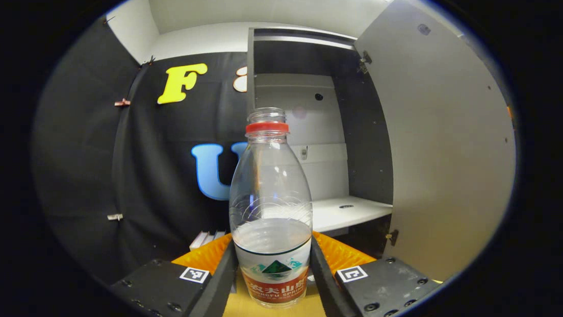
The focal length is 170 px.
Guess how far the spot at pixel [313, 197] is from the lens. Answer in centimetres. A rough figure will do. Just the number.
61
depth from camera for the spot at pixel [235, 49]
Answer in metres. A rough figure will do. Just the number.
0.87
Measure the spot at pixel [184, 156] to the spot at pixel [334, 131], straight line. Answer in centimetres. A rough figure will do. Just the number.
70
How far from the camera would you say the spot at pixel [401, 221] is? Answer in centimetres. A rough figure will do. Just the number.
31
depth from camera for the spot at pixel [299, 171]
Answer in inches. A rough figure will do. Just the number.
5
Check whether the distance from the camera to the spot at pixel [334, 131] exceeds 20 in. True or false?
true
